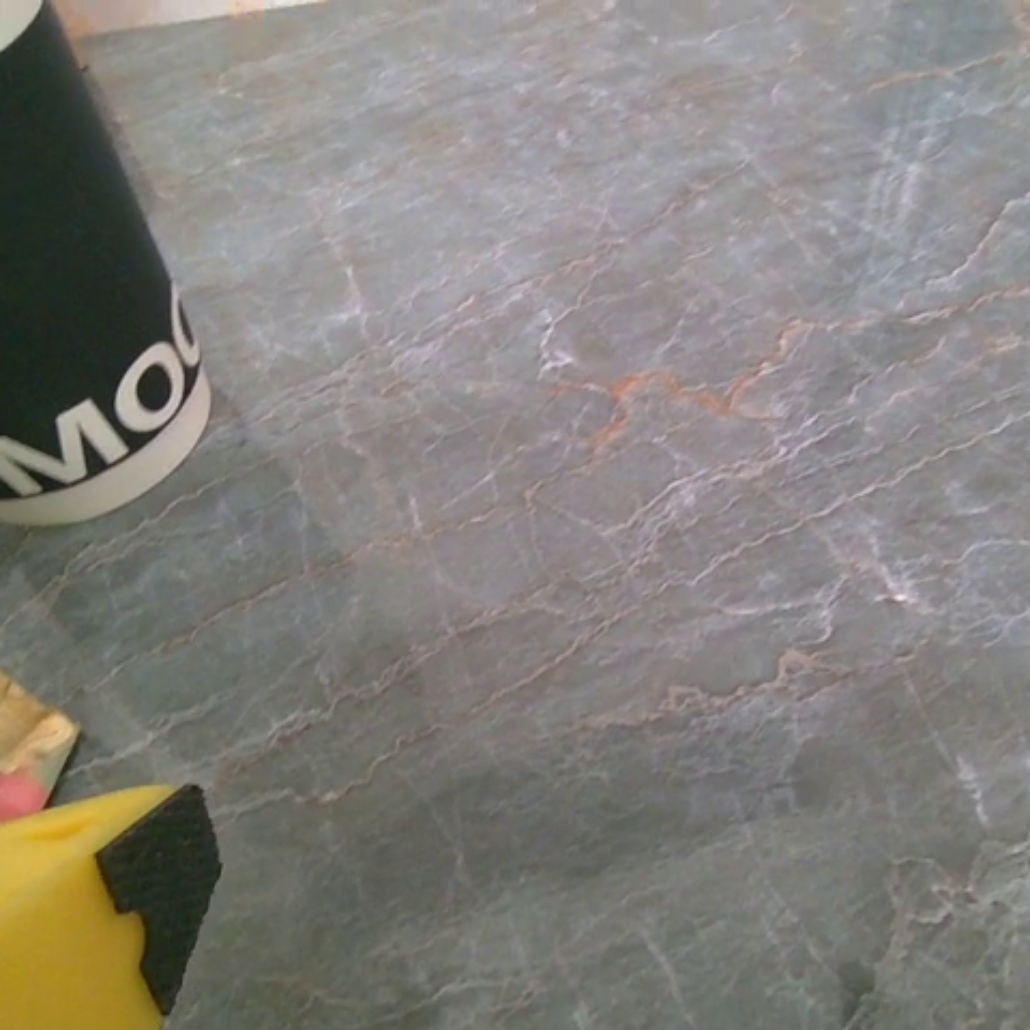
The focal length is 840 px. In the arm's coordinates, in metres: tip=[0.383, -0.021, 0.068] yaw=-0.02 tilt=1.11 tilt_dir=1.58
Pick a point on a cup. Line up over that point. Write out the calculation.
Cup: pixel (65, 380)
Going straight down, the gripper lands at: (642, 928)
Offset right in the picture ≈ -0.115 m
Offset up in the picture ≈ 0.095 m
Picture right, in the arm's axes = (cos(yaw), sin(yaw)) = (cos(-0.02), sin(-0.02)) = (1.000, -0.020)
Picture up, in the arm's axes = (-sin(yaw), cos(yaw)) = (0.020, 1.000)
Move = offset right · picture right + offset up · picture up = -0.115 · (1.000, -0.020) + 0.095 · (0.020, 1.000) = (-0.113, 0.097) m
Goal = tip + move = (0.383, -0.021) + (-0.113, 0.097) = (0.270, 0.076) m
Distance to move = √((-0.113)² + 0.097²) = 0.149 m
Lined up to begin with (within 0.02 m)? 0.149 ≥ 0.02, so no
